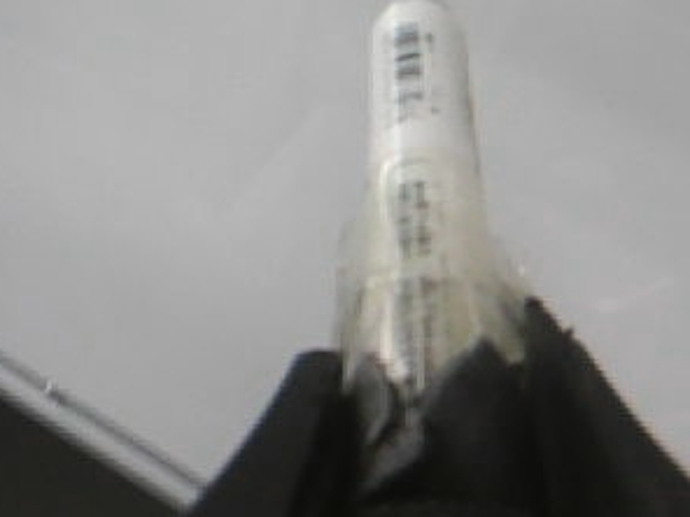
i need the depth for the spot at pixel column 322, row 192 -> 35.4 cm
Find the distance between the spot at pixel column 110, row 338 and the camera. -> 43.0 cm
Tell me the distance from the viewpoint to the spot at pixel column 264, row 203. -> 36.5 cm
distance the spot at pixel column 516, row 161 and the spot at pixel column 162, row 94 -> 11.7 cm
How far is the spot at pixel column 169, row 147 from where the picture was taken? -> 37.3 cm
